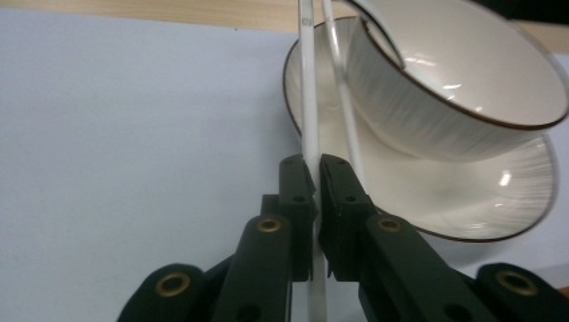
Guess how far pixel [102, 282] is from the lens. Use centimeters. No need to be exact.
12
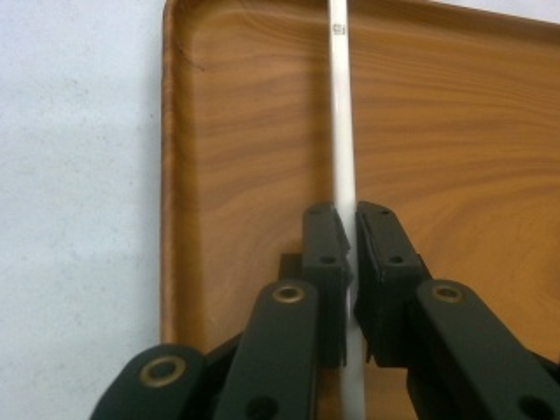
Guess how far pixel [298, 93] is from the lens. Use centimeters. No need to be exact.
14
